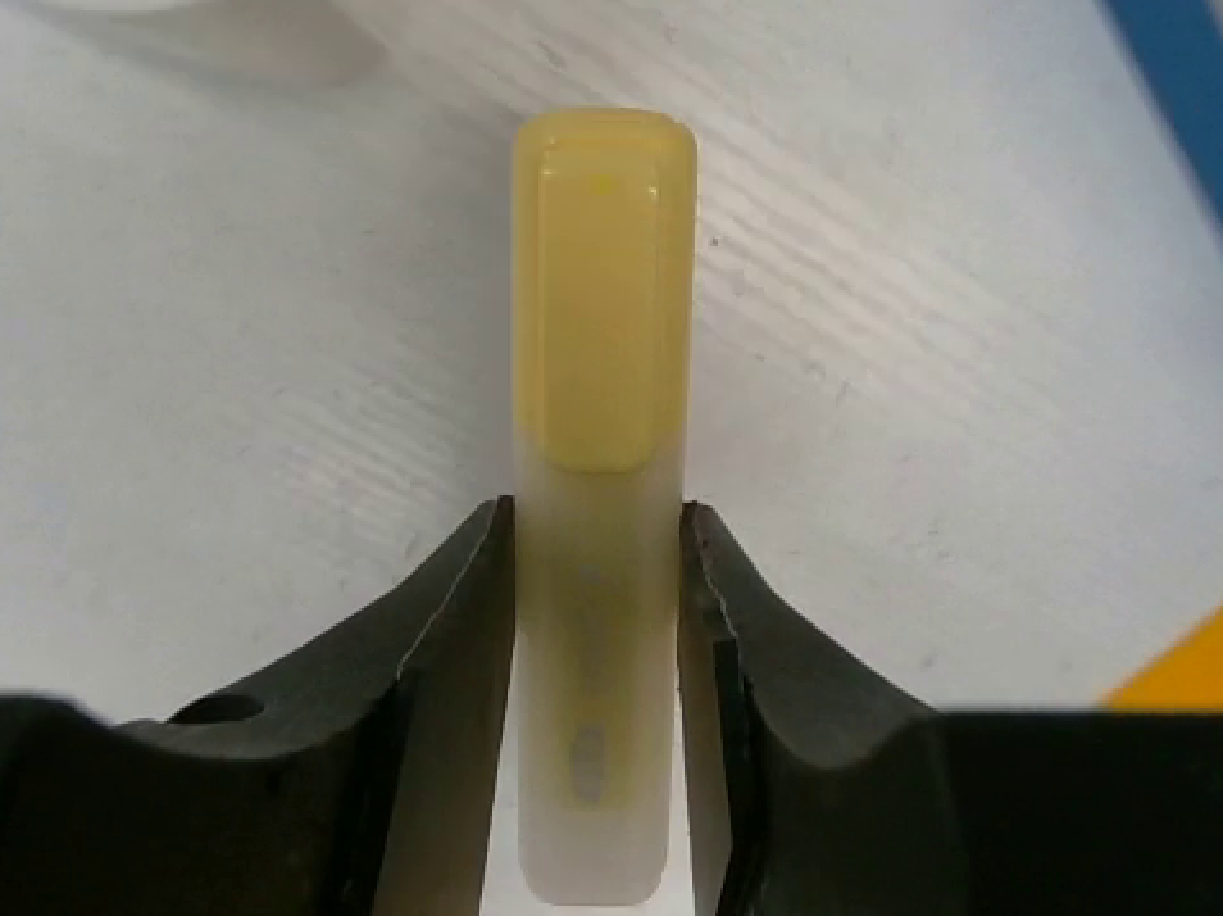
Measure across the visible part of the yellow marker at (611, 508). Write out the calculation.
Actual span ~ 2.1 cm
Edges: (519, 508), (678, 508)
Apparent span = 678 - 519 = 159 px
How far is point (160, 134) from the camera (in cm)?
17.5
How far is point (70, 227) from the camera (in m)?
0.177
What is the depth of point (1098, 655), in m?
0.214
